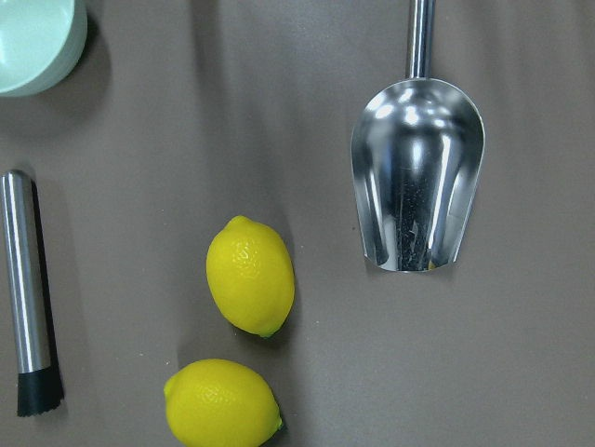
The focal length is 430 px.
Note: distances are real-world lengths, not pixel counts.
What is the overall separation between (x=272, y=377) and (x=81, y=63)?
32.4 centimetres

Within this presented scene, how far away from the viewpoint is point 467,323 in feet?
1.132

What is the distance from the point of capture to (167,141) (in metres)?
0.375

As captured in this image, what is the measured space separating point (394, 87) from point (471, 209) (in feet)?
0.386

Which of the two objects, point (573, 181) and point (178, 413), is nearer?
point (178, 413)

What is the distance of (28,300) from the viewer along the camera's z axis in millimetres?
365

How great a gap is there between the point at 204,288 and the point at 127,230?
0.085 meters

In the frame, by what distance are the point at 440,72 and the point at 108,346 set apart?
0.366m

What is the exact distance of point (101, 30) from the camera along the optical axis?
38.5 centimetres

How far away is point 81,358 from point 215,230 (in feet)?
0.540

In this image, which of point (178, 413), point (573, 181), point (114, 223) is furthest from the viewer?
point (114, 223)

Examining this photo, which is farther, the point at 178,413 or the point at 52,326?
the point at 52,326

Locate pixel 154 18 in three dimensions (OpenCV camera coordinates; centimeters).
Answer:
(-12.7, -18.0, 38.0)

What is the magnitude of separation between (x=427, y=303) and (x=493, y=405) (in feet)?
0.311

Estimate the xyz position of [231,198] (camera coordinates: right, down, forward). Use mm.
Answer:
(-58, -20, 368)

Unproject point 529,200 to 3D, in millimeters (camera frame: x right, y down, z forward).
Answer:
(184, -17, 343)

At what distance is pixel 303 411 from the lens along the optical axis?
356mm

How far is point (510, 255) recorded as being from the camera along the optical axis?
343 millimetres

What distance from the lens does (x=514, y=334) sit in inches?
13.43

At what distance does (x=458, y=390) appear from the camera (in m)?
0.344

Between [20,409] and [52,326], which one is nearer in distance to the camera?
[20,409]

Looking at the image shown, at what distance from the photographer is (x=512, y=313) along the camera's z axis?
0.342m

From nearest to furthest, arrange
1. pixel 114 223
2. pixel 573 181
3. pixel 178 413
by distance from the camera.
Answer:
1. pixel 178 413
2. pixel 573 181
3. pixel 114 223
